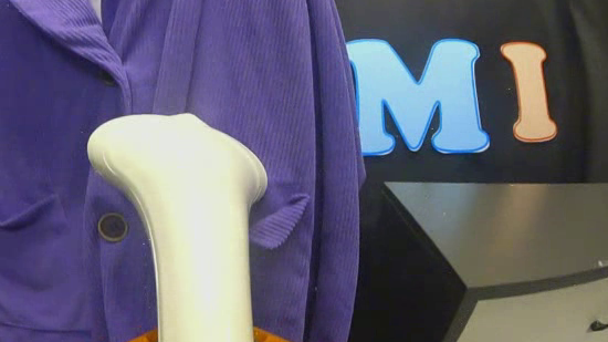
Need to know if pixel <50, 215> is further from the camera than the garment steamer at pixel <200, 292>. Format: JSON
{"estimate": true}
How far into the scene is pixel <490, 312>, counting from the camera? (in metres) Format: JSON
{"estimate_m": 0.247}
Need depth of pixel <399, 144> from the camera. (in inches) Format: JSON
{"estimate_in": 32.1}
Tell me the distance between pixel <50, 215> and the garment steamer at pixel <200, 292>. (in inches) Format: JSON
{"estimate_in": 8.1}
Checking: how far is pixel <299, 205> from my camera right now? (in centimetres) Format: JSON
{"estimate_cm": 24.6}
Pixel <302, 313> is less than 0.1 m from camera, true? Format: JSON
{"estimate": false}
